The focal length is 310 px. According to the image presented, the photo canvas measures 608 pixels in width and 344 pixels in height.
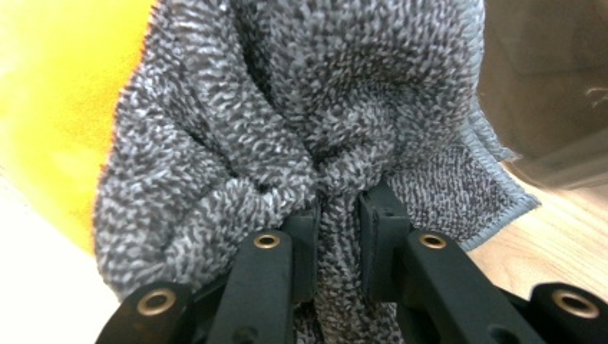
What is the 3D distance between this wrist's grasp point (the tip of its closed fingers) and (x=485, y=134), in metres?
0.064

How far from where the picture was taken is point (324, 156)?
0.272 feet

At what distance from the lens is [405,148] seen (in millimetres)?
91

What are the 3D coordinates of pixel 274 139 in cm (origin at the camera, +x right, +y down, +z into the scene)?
(-0.7, -0.8, 7.6)

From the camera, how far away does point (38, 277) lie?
136 millimetres

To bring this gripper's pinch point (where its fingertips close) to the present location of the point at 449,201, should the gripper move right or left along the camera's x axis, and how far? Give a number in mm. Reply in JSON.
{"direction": "right", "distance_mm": 39}

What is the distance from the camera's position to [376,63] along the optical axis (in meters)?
0.075

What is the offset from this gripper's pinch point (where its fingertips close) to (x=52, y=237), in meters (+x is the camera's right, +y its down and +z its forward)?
(-0.124, 0.024, 0.030)

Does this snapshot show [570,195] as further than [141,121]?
Yes

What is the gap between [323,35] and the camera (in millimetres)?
69

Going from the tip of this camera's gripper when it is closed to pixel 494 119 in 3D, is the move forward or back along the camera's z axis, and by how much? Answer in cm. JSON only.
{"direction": "forward", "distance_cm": 6.5}

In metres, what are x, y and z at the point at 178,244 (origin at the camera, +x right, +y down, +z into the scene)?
(-0.030, 0.017, 0.074)

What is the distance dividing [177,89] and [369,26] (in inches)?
1.84

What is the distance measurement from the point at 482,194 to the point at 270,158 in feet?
0.244

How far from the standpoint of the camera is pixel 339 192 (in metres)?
0.081

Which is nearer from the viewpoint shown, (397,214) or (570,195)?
(397,214)

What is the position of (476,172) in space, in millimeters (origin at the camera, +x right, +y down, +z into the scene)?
(59, 0, 105)

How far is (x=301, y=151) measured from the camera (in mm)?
80

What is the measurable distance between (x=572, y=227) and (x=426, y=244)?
0.146 meters

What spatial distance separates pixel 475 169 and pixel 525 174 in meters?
0.086

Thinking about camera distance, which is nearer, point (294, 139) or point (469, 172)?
point (294, 139)

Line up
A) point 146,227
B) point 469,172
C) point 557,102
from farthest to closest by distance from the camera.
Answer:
1. point 557,102
2. point 469,172
3. point 146,227

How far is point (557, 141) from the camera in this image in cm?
17.5

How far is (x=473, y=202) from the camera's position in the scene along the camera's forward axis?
0.103 metres

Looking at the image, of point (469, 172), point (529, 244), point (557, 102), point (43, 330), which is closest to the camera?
point (469, 172)

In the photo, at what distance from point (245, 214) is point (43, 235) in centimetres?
12.5

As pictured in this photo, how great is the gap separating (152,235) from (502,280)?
0.155m
